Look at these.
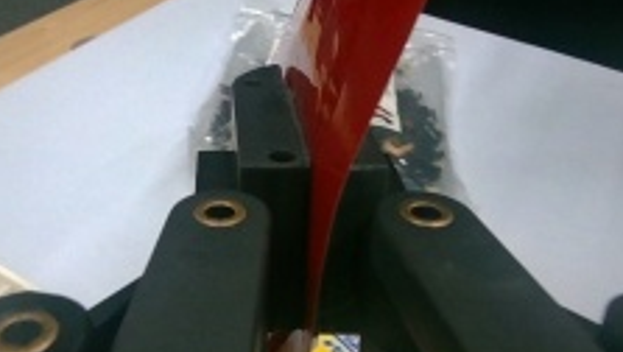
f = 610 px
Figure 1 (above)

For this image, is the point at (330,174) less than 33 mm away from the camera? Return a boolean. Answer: false
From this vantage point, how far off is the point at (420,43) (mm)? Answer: Roughly 545 mm.
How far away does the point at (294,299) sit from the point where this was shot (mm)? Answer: Somewhere near 90 mm.
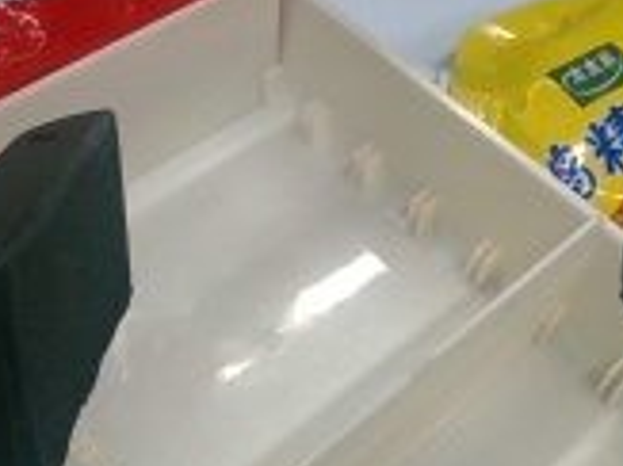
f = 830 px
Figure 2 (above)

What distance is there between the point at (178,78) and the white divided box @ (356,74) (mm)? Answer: Looks like 55 mm.
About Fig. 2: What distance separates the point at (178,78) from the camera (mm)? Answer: 253 mm, roughly.
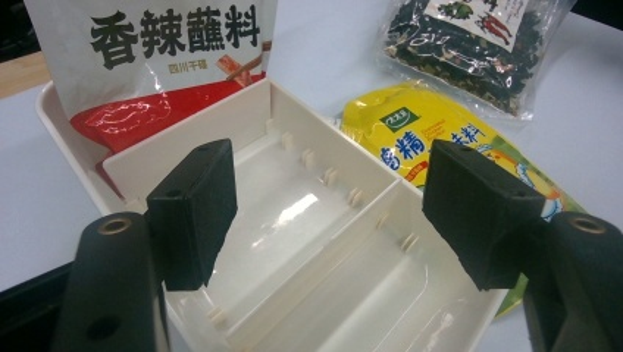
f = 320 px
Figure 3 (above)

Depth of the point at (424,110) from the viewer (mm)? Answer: It's 290 mm away.
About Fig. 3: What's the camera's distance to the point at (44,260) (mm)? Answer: The point at (44,260) sits about 208 mm away.
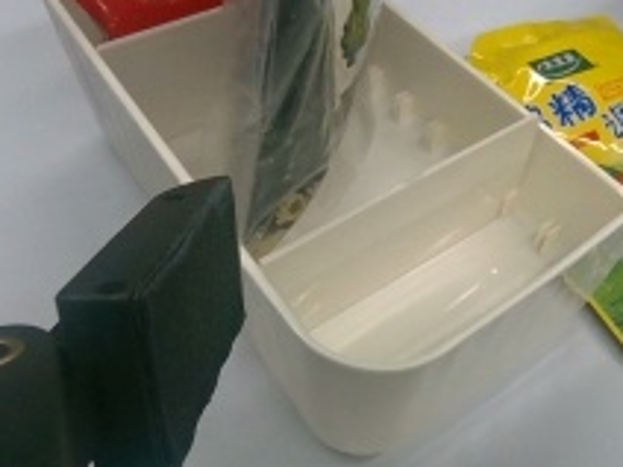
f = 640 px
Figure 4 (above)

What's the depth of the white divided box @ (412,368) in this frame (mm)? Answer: Somewhere near 145 mm.
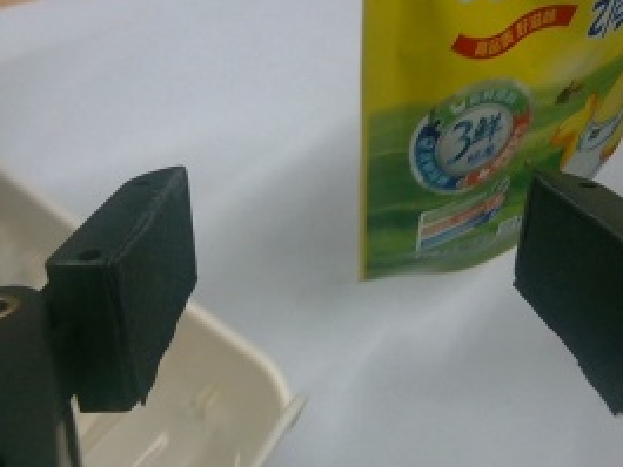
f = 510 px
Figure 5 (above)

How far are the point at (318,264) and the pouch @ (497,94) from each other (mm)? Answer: Around 131 mm, point to point.
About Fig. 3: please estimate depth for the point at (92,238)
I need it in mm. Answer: About 68 mm from the camera.
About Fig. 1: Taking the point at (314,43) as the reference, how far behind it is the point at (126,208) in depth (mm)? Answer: Around 260 mm deeper.
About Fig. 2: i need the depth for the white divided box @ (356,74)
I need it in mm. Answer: Approximately 256 mm.
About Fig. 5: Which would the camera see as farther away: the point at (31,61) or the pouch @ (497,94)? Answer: My answer is the point at (31,61).
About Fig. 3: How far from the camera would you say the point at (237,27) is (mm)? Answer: Maybe 218 mm.
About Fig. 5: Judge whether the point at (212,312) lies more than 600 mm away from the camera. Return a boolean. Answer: false
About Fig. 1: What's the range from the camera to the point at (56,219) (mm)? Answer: Its depth is about 344 mm.
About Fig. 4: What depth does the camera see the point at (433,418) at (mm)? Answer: Around 214 mm.
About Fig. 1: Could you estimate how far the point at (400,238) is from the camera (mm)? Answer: 75 mm from the camera.
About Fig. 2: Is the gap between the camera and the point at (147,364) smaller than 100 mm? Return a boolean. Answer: false
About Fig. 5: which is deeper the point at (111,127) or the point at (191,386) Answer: The farther one is the point at (111,127).
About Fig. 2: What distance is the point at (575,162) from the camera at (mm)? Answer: Close to 274 mm.
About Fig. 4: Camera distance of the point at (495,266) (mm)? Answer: Approximately 264 mm.
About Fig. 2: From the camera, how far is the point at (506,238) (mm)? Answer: I'd estimate 237 mm.
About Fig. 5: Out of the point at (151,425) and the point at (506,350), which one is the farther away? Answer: The point at (506,350) is the more distant one.
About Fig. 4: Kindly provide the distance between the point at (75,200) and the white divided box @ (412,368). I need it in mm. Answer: Roughly 203 mm in a straight line.
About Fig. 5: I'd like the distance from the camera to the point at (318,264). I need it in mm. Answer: Looks like 271 mm.
